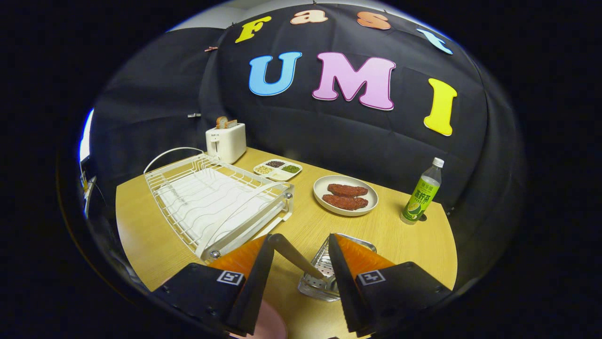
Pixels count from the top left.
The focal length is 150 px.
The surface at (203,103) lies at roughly 830 mm from the camera.
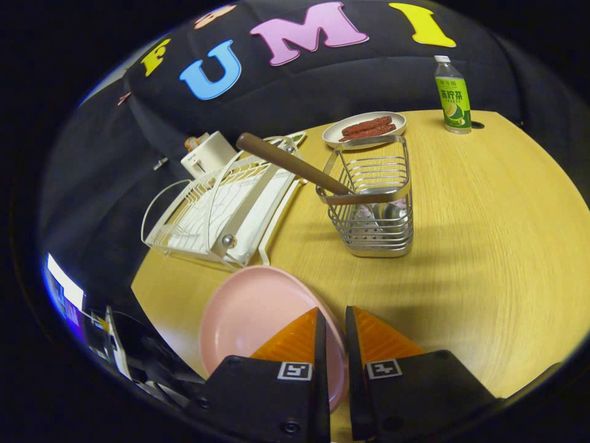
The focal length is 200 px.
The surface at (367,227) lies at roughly 170 mm from the camera.
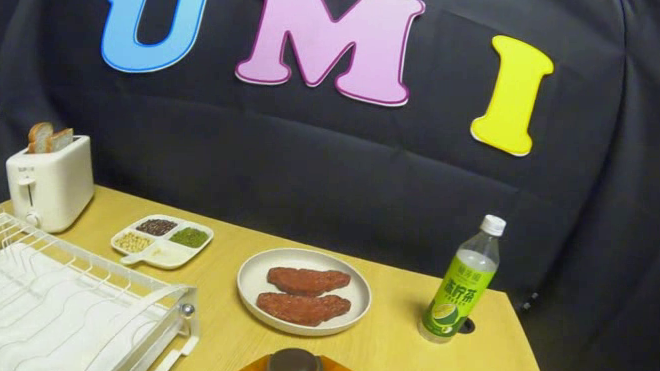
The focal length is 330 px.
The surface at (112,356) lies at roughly 245 mm from the camera.
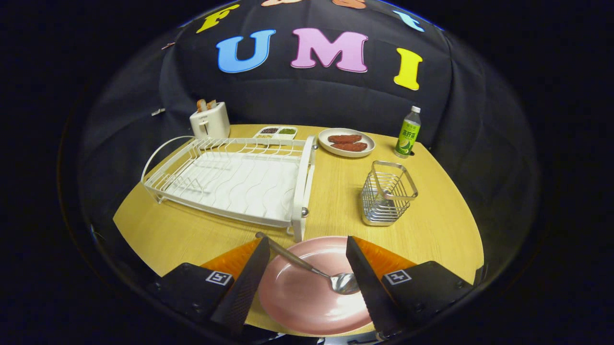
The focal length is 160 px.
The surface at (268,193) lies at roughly 330 mm from the camera.
